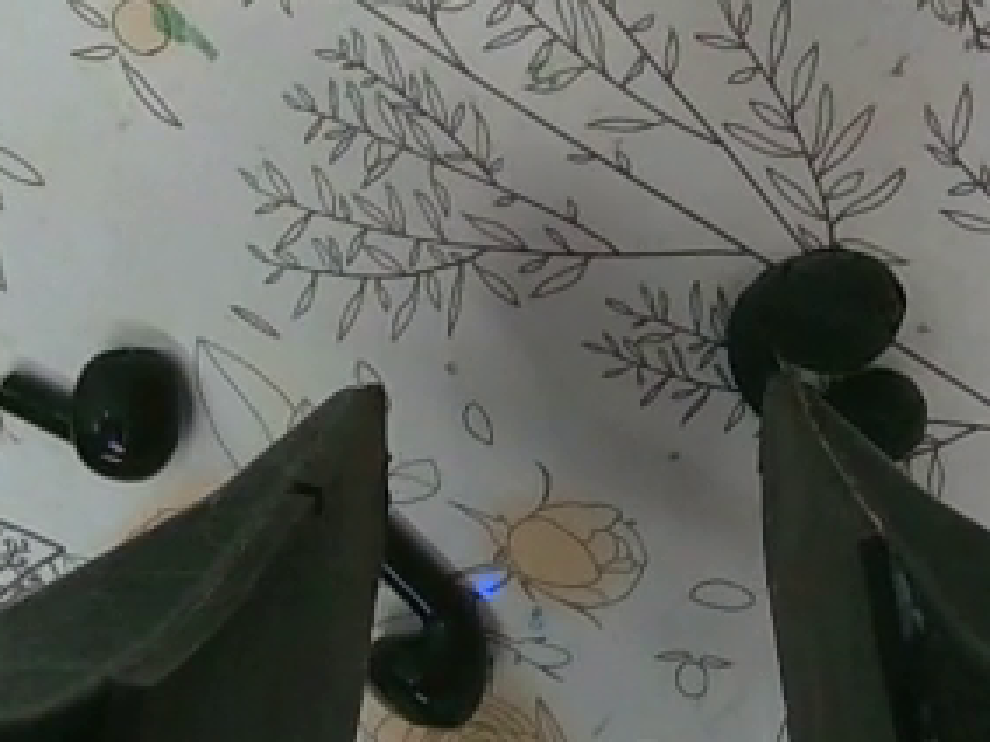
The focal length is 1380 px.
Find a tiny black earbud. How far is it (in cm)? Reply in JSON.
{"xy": [120, 418], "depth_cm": 18.8}
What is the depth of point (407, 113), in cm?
17.6
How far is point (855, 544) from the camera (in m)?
0.098
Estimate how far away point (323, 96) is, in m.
0.178
